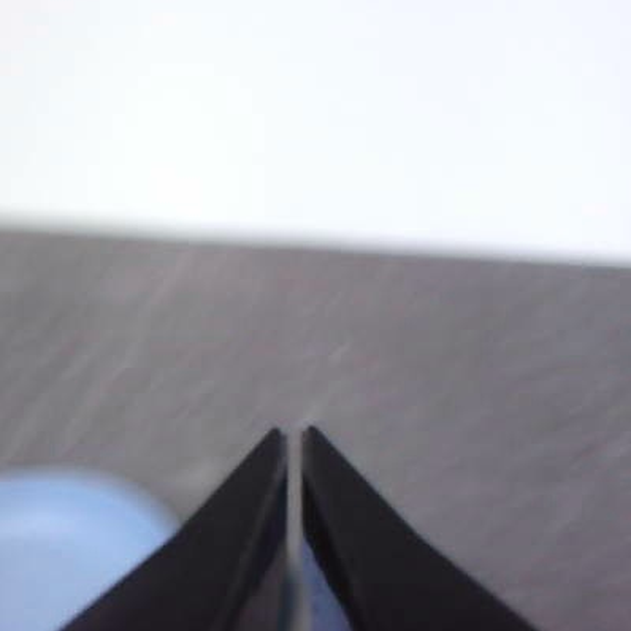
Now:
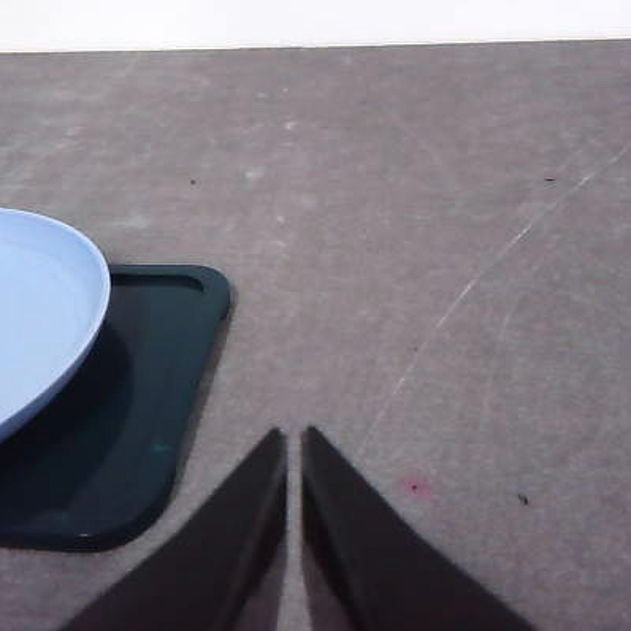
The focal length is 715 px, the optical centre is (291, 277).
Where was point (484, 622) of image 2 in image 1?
on the gripper
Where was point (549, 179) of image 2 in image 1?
[579, 454]
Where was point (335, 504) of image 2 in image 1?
on the gripper
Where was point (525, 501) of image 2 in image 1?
out of view
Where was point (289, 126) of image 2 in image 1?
[338, 356]
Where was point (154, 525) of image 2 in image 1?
out of view
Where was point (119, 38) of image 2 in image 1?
[173, 225]
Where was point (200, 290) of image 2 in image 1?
hidden
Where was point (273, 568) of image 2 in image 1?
on the gripper
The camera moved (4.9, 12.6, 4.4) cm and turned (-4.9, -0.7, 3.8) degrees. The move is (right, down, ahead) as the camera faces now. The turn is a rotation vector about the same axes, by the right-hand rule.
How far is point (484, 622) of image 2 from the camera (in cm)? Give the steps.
Same point in image 1: it moves with the camera, so can't triangulate
Depth by eye ≈ 6.9 cm
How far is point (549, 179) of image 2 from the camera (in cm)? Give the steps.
Same point in image 1: (579, 454)
Lens distortion: small
Without the rotation = (579, 454) rotated by (4.9, 0.7, -3.8) degrees = (593, 372)
Shift in y = 372 − 179 = 193 px
Pixels from centre = 372 − 277 = 95 px
Depth = (focal length × move down − pixels from centre × move ahead) / shift = (715 × 12.6 − 95 × 4.4) / 193 = (9009 − 418) / 193 = 8591 / 193 = 44.5 cm
